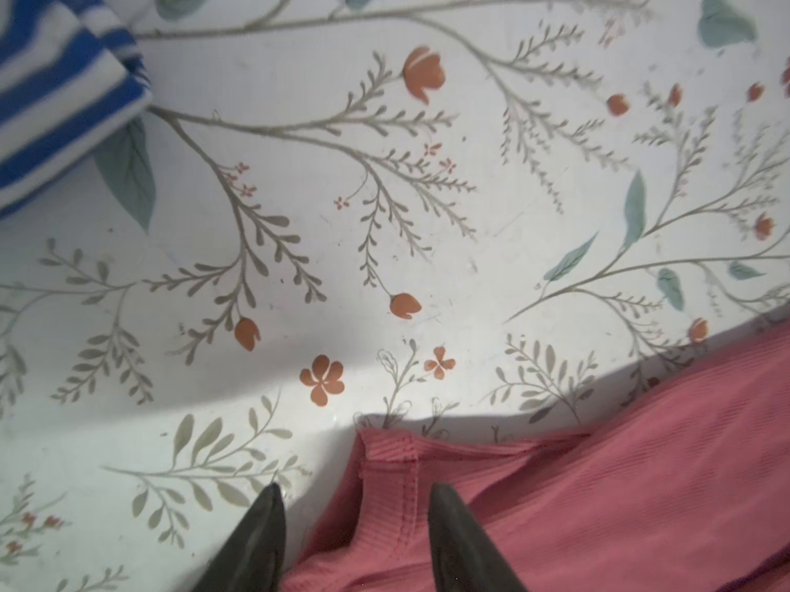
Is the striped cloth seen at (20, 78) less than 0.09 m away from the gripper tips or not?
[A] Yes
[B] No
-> [B] No
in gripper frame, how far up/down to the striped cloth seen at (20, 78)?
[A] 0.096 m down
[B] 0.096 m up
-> [B] 0.096 m up
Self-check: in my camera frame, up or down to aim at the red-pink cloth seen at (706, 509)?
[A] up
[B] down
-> [B] down
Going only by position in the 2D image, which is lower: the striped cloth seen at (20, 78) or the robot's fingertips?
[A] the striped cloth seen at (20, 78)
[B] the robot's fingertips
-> [B] the robot's fingertips
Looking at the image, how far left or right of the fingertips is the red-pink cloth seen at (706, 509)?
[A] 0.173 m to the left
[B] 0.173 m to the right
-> [B] 0.173 m to the right
